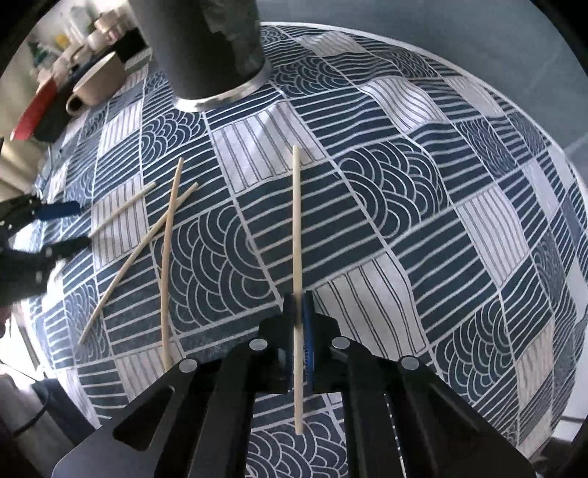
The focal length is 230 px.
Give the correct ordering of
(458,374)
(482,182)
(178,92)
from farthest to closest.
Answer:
(178,92) > (482,182) > (458,374)

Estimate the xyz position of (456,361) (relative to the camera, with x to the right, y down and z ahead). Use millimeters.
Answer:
(112, 80, 109)

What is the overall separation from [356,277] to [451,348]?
0.087 meters

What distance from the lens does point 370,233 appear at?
0.449 ft

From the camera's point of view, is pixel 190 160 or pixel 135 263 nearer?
pixel 135 263

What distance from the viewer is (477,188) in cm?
14.1

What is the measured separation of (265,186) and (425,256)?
11.7 cm

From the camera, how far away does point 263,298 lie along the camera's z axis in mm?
131

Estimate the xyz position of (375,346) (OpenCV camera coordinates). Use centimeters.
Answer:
(4.9, 6.0, 11.8)

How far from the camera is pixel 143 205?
6.14 inches

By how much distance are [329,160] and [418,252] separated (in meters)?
0.088

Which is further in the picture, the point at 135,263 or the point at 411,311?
the point at 135,263

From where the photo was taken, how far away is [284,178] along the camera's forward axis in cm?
15.1

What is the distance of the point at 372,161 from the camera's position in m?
0.151

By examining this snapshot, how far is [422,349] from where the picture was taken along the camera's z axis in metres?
0.115

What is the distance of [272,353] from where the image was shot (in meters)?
0.077

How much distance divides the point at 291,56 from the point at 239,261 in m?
0.245

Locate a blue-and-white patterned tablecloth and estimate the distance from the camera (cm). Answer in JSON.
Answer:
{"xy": [386, 177], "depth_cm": 14.7}

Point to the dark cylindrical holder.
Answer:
(210, 48)
